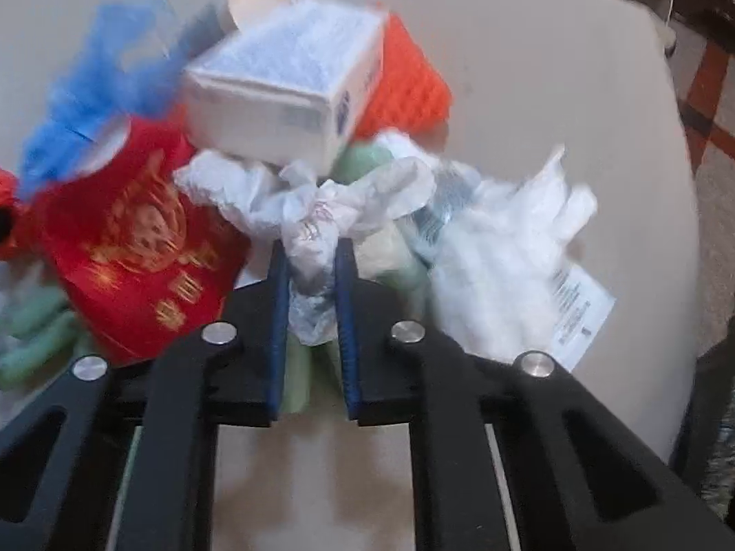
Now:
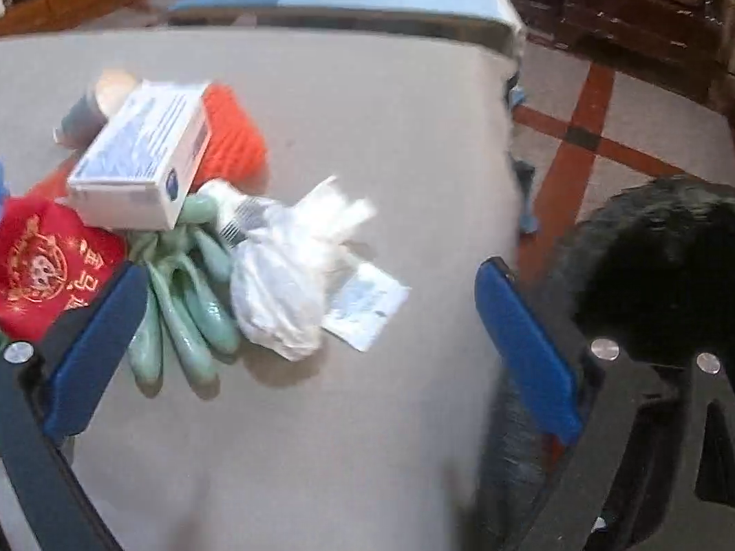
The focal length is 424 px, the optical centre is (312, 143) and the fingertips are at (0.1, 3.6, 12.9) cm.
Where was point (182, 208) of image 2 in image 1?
[345, 154]
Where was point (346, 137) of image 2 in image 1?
[527, 92]
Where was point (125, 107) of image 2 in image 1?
[273, 13]
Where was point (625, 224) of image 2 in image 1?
out of view
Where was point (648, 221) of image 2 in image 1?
out of view
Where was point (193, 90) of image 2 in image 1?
[366, 9]
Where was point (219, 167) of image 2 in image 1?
[397, 114]
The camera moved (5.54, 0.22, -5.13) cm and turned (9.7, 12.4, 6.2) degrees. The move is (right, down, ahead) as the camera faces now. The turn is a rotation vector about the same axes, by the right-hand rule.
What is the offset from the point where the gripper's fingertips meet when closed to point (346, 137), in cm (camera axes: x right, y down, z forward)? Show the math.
Same point in image 1: (527, 92)
Lens distortion: too large to triangulate
Estimated depth ≈ 32.9 cm
Right of the camera = (x - centre x) * depth / focal length = (346 - 312) * 32.9 / 424 = 2.6 cm
Down from the camera = (y - centre y) * depth / focal length = (137 - 143) * 32.9 / 424 = -0.5 cm
Offset = (right, down, depth) - fingertips = (2.6, -0.5, 32.9) - (0.1, 3.6, 12.9) = (2.5, -4.1, 20.0) cm
Between the fingers? no
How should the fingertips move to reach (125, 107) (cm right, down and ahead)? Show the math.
Same point in image 1: (273, 13)
Lens distortion: too large to triangulate
Estimated depth ≈ 26.2 cm
Right of the camera ≈ -12.5 cm
Down from the camera ≈ -2.4 cm
Offset = (right, down, depth) - fingertips = (-12.5, -2.4, 26.2) - (0.1, 3.6, 12.9) = (-12.6, -6.0, 13.3) cm
Between the fingers? no
